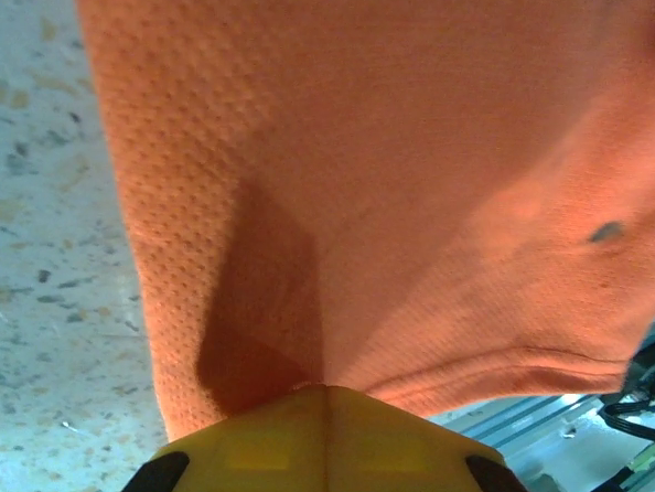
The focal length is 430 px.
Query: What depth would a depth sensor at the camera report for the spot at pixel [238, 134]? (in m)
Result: 0.057
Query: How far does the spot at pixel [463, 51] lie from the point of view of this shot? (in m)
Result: 0.065
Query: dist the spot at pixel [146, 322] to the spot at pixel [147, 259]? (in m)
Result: 0.015
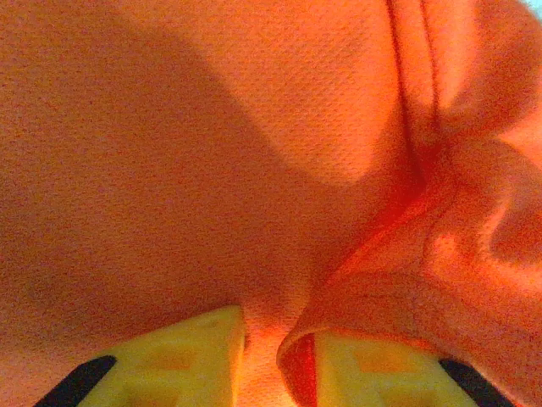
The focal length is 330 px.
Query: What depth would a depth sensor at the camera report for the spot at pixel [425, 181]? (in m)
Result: 0.092
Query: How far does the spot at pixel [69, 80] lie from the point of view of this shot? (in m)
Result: 0.066
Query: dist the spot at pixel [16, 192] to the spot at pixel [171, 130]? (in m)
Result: 0.034
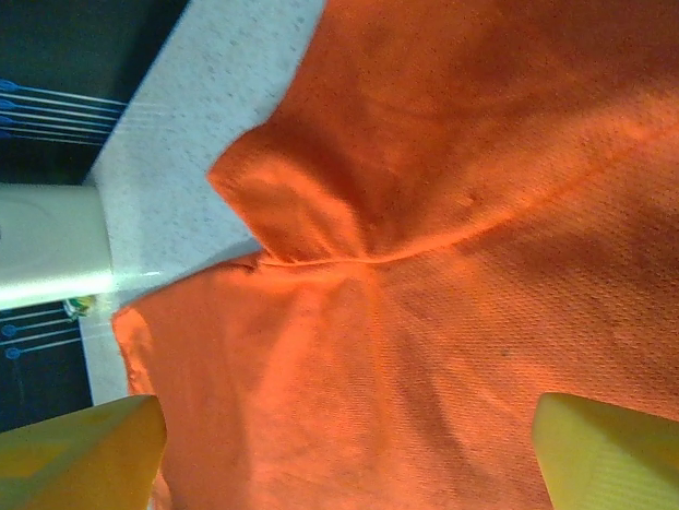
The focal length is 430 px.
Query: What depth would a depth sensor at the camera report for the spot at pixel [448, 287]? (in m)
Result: 0.146
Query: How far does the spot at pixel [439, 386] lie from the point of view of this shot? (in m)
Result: 0.153
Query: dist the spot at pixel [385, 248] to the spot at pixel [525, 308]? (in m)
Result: 0.055
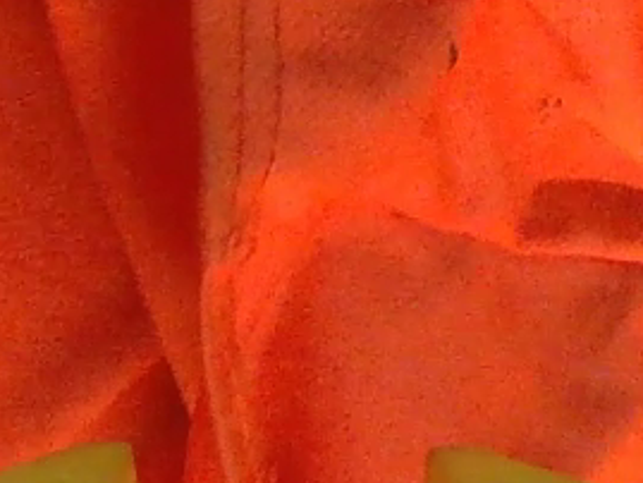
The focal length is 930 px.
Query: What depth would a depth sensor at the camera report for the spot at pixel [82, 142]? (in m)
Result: 0.146
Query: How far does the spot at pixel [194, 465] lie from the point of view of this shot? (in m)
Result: 0.164
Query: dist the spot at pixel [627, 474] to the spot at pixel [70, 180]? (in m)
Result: 0.133
